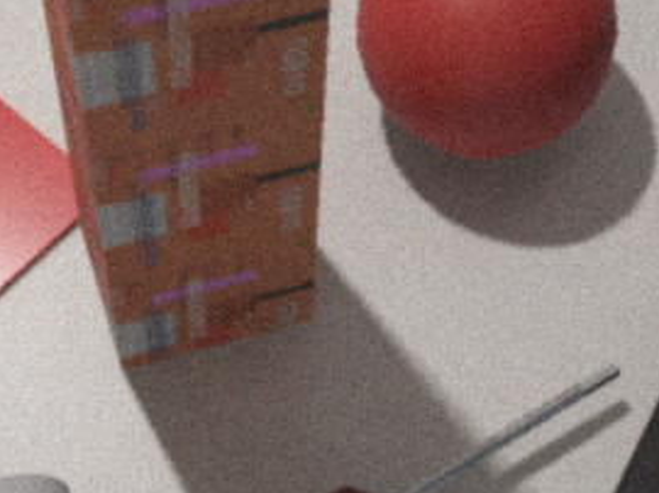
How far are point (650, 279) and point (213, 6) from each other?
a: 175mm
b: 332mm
a
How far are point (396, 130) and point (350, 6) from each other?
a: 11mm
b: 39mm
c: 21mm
b
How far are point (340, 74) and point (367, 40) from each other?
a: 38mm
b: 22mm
a
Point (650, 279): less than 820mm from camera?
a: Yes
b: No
a
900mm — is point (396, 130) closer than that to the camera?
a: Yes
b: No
a
